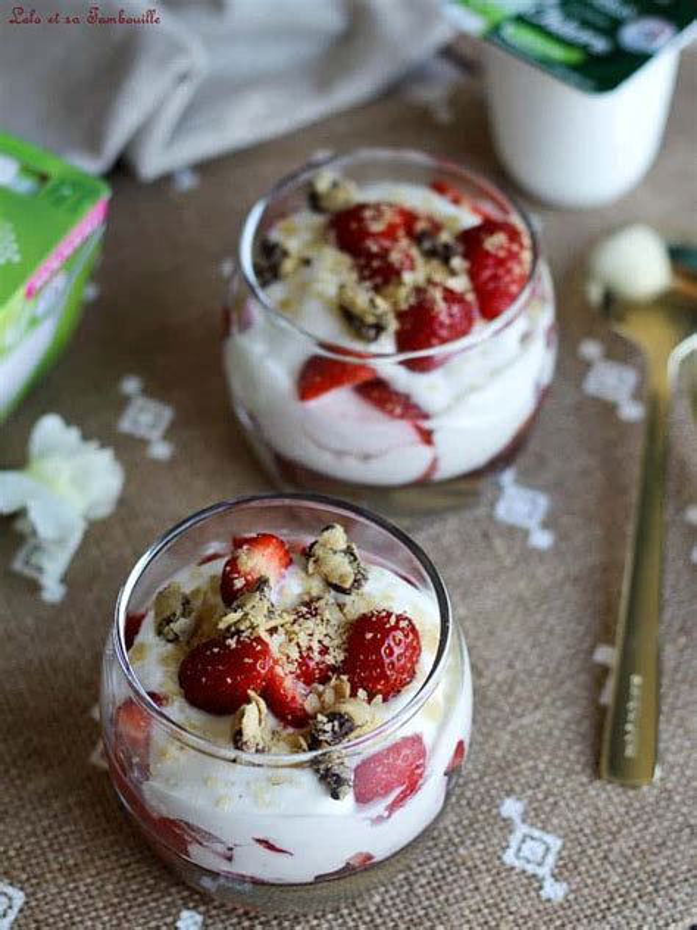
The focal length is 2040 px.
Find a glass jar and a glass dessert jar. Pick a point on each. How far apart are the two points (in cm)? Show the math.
Glass jar: pixel (275, 792), depth: about 43.3 cm
Glass dessert jar: pixel (261, 751), depth: about 43.5 cm
Offset across the image: about 0.9 cm
Depth offset = 43.5 - 43.3 = 0.2 cm
Distance = sqrt(offset across the image^2 + depth offset^2) = sqrt(0.9^2 + 0.2^2) = 0.9 cm
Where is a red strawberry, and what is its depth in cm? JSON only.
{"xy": [496, 264], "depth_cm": 52.9}
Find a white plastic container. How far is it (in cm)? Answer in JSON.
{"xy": [577, 128], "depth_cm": 62.4}
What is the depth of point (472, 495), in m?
0.556
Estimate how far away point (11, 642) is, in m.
0.523
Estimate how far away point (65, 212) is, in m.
0.550
